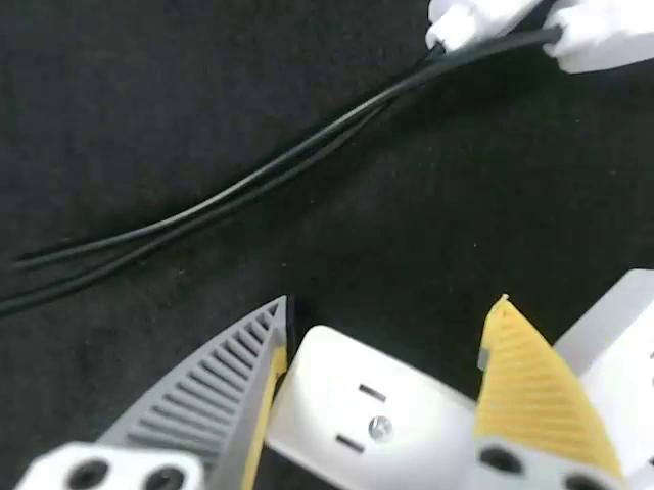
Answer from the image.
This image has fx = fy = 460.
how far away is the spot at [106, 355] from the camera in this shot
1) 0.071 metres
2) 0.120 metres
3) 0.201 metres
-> 2)
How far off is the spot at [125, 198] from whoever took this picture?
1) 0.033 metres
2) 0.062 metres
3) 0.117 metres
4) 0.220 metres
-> 3)
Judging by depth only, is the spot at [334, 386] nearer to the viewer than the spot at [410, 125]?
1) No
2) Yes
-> 2)
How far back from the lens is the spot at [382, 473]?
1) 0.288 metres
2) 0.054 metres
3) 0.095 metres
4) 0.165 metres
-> 3)
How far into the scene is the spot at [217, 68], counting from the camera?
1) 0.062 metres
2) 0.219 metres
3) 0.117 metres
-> 3)
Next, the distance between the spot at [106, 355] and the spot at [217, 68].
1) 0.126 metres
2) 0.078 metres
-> 2)
